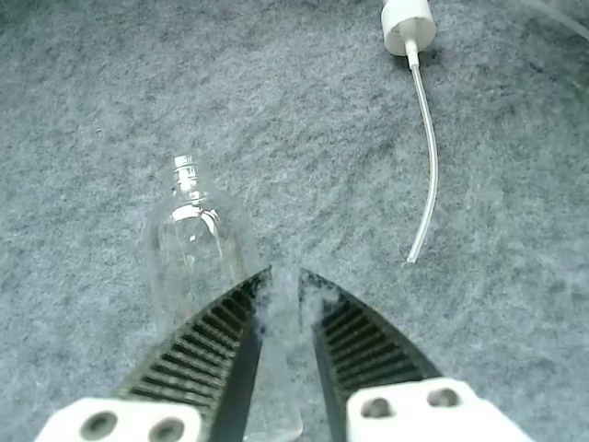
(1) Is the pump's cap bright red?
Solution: No, the pump's cap is white.
(2) Estimate the distance from the camera to the spot at pixel (302, 226).
Solution: 0.180 metres.
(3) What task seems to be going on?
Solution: Putting a pump top on a bottle
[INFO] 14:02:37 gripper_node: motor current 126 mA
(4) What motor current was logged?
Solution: The logged motor current was 126 mA.
(5) Which one is farther, camera-wise: the spot at pixel (144, 398) or the spot at pixel (554, 230)?
Solution: The spot at pixel (554, 230).
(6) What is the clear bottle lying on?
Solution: A grey, felt-like surface
(7) Length of the straight line joining the spot at pixel (554, 230) and the bare bottle seen at (198, 235)?
Solution: 0.147 metres.
